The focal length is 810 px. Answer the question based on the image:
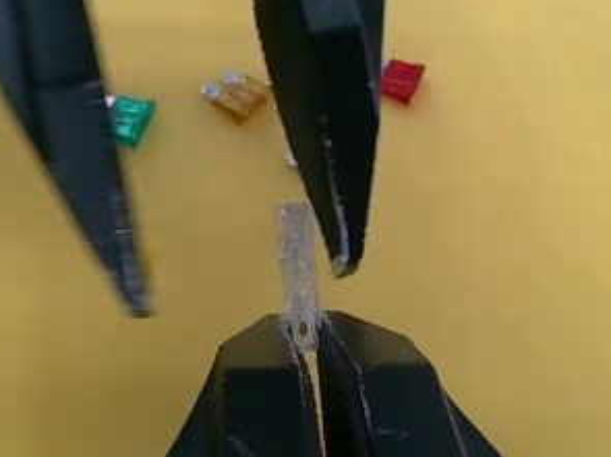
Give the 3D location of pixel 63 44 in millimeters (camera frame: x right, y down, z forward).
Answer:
(-34, -25, 111)

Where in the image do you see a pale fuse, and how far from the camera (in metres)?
[295, 265], 0.108 metres

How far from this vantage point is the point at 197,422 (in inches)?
2.93

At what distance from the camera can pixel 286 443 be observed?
6.9 cm

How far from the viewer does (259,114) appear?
0.880 ft

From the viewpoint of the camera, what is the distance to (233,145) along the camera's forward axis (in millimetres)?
258

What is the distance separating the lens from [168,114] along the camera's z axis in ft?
0.85

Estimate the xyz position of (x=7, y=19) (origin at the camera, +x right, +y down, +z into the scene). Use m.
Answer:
(-0.042, -0.029, 0.112)

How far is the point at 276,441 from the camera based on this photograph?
69mm

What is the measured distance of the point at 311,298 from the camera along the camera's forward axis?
102 millimetres

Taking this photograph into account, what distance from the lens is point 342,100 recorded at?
114 mm
